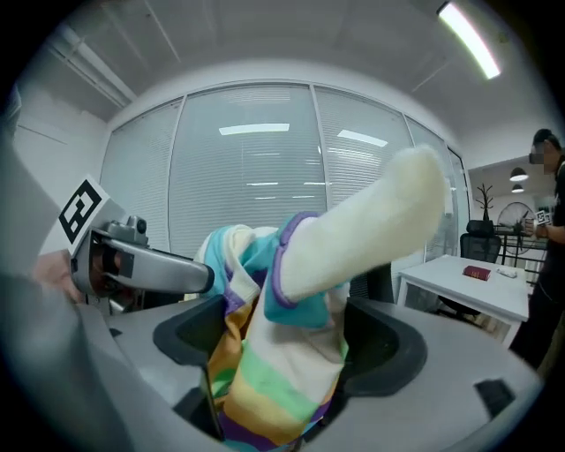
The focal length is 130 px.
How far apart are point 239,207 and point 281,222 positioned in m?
0.257

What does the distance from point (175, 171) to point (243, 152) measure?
47.7cm

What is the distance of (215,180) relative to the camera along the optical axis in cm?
73.3

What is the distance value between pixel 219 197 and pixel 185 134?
0.562 metres

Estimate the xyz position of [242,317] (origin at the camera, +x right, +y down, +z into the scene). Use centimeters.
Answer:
(-2.5, 5.6, 7.2)

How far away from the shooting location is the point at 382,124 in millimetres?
825

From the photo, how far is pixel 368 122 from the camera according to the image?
0.812 meters

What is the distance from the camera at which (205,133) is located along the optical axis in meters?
0.712

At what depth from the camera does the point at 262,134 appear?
2.454 ft

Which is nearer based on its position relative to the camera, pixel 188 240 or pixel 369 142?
pixel 188 240

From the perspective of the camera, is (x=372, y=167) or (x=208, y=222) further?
(x=372, y=167)

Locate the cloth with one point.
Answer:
[274,372]

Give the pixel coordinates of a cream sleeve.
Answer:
(371, 230)

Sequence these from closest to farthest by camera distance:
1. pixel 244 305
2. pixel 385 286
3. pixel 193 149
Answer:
pixel 244 305
pixel 385 286
pixel 193 149

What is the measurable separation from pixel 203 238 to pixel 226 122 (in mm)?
786

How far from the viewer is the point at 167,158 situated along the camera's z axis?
2.254ft

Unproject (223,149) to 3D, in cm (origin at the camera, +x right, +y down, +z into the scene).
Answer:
(-37.3, -49.3, 73.0)

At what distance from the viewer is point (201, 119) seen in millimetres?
703

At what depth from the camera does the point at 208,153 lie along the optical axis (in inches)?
28.42
